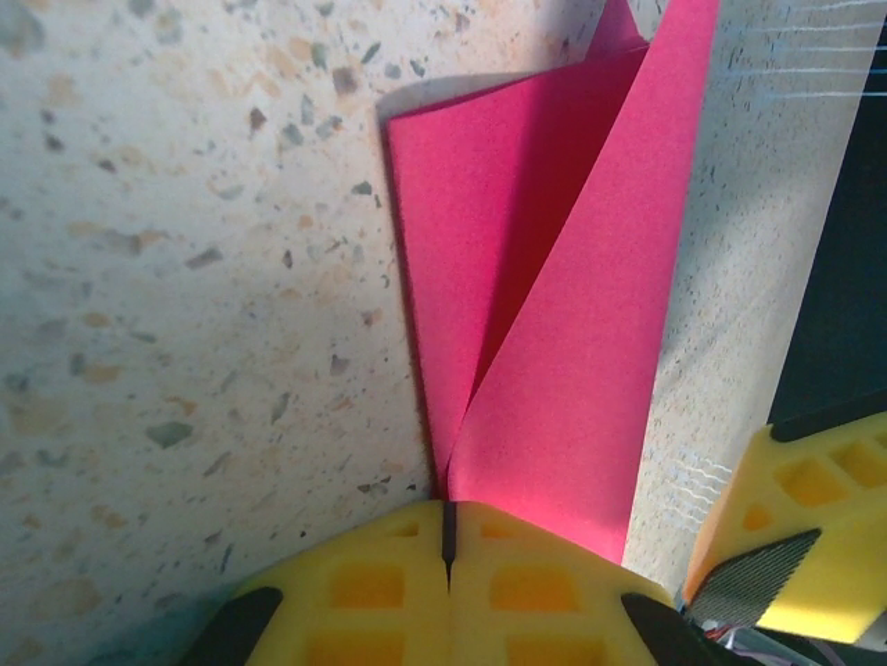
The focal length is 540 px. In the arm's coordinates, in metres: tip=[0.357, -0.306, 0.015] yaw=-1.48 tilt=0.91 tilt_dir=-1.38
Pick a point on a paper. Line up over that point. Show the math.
Paper: at (541, 186)
Spot straight below the gripper: (431, 519)
Offset right in the image ≈ 0.020 m
Offset up in the image ≈ 0.055 m
Image right, in the arm's axes = (cos(yaw), sin(yaw)) = (cos(-1.48), sin(-1.48)) = (0.091, -0.996)
Image up, in the arm's axes = (-sin(yaw), cos(yaw)) = (0.996, 0.091)
Move = offset right × image right + offset up × image up = 0.020 × (0.091, -0.996) + 0.055 × (0.996, 0.091) = (0.057, -0.015) m
Target = tip + move = (0.357, -0.306) + (0.057, -0.015) = (0.414, -0.321) m
Length of the move = √(0.057² + (-0.015)²) = 0.059 m
Lined up before the move (within 0.02 m)? 0.059 ≥ 0.02, so no
